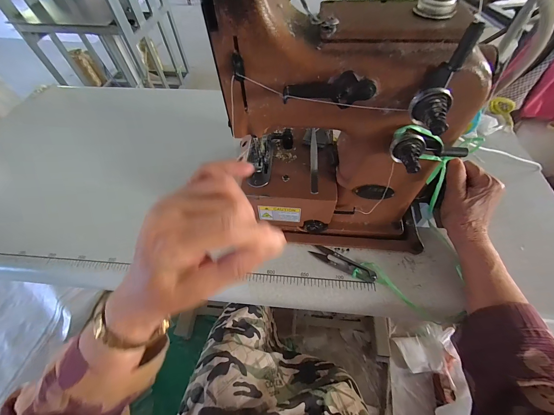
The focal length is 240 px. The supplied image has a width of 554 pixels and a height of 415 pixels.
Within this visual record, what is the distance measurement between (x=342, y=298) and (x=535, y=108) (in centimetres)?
90.6

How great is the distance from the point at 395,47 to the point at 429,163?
5.46 inches

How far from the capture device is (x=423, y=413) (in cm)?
82.9

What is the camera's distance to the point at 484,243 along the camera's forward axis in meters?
0.325

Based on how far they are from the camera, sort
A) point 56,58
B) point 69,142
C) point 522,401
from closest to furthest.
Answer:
1. point 522,401
2. point 69,142
3. point 56,58

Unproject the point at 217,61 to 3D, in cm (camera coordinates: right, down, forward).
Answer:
(-5.3, -13.1, 21.7)

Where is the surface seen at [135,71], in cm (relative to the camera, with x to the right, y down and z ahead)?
(-102.7, -98.7, 175.6)

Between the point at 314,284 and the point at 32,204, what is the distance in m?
0.911

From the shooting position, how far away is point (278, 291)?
357 mm

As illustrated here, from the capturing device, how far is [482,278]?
12.58 inches

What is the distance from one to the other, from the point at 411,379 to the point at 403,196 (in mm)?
887

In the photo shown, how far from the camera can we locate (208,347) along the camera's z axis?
1.745 ft

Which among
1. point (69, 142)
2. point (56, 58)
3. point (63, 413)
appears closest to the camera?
point (63, 413)

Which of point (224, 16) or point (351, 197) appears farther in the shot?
point (351, 197)

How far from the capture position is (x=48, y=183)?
0.797 meters

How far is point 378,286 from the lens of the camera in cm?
35.2

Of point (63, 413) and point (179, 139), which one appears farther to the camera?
point (179, 139)

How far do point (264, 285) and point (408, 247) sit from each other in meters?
0.232

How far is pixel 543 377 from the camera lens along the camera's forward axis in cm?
25.4

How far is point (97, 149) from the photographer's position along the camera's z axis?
0.923 meters

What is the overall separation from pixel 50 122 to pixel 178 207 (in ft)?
3.211

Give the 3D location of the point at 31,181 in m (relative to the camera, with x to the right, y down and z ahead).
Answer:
(-0.768, -0.083, 0.758)
